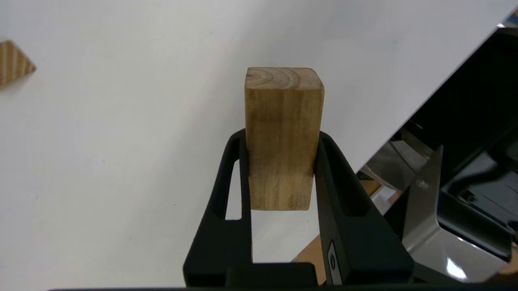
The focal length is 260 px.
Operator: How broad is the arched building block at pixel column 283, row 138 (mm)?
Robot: Around 28 millimetres, I'd say.
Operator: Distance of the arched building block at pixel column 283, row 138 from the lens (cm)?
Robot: I'd estimate 10.2 centimetres.
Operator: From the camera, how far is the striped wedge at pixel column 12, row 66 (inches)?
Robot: The depth is 8.0 inches.
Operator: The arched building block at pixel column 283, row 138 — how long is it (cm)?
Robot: Maybe 6.4 centimetres.
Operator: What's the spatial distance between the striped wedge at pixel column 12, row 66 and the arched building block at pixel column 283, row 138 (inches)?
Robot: Just about 9.2 inches.
